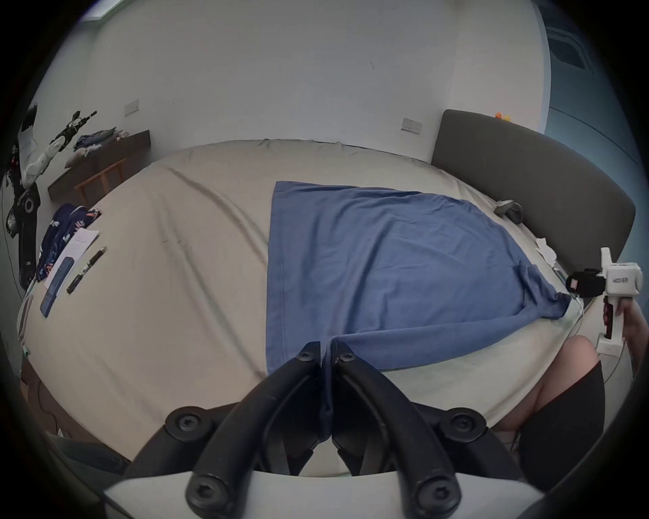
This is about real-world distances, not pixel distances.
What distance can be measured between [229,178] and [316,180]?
266 mm

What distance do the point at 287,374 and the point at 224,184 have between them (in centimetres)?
53.4

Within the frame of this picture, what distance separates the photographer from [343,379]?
0.076 metres

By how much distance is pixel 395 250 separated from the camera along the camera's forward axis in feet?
0.984

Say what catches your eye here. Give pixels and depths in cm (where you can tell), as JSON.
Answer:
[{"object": "pen", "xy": [84, 271]}, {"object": "shirt", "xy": [386, 260], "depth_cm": 27.9}, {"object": "patterned garment", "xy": [66, 225]}]

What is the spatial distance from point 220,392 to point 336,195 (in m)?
0.426

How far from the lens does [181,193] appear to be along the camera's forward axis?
0.414 m

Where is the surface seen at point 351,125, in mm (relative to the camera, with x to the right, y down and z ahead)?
(186, -933, 1111)

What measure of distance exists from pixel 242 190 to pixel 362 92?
1170mm

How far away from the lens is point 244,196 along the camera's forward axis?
0.408m

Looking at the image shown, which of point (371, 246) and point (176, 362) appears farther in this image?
point (371, 246)

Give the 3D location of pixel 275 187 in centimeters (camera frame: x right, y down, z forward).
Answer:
(-12.4, -18.4, 45.3)

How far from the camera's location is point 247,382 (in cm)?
14.1

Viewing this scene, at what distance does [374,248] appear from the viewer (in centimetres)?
29.3

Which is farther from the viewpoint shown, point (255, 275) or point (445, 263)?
point (445, 263)

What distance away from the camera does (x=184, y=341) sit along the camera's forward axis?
6.16 inches

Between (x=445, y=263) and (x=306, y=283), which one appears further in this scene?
(x=445, y=263)

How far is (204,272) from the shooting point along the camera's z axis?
0.227 m
